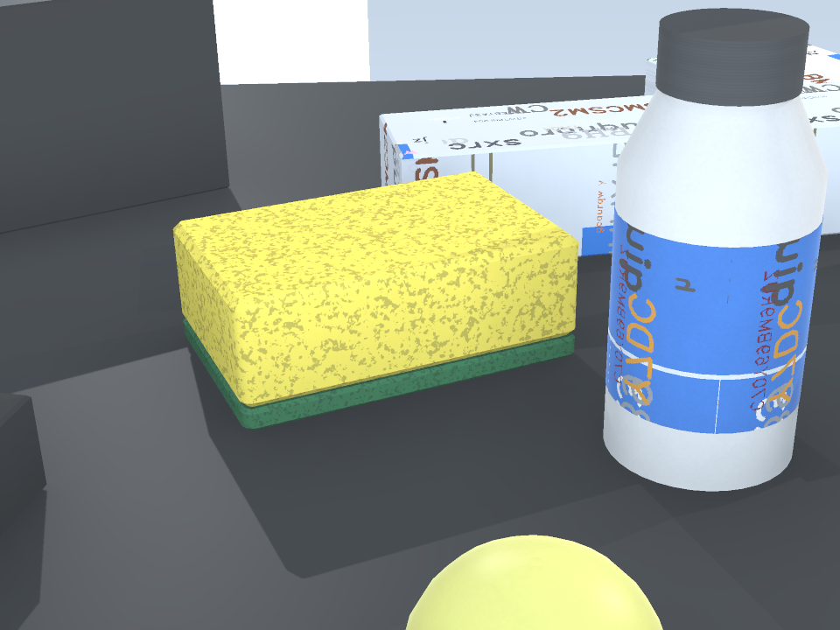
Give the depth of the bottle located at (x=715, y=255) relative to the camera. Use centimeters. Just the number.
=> 25.7
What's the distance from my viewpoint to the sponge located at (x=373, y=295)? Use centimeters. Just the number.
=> 30.6
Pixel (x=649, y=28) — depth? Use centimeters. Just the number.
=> 394.0
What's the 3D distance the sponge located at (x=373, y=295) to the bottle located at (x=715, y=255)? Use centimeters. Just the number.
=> 8.7
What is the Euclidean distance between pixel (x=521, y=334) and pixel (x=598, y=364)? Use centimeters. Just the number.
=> 2.3
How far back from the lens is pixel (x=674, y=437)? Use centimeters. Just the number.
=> 27.8
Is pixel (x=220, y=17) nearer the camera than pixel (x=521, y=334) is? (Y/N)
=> N.
